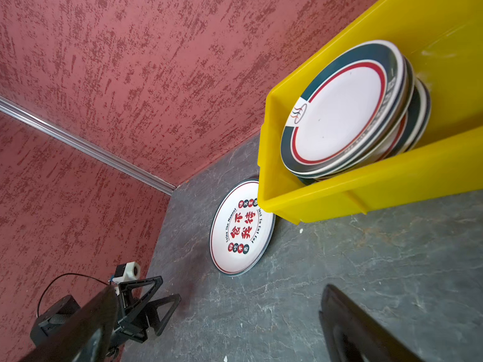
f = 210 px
- Which horizontal direction in the frame leads the plastic bin at (455, 39) to the top plate at (340, 116)? Answer in JSON.
- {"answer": "left"}
- Considering only the image's vertical axis, to reach the plastic bin at (455, 39), which way does the top plate at (340, 116) need to move? Answer in JSON.
- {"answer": "up"}
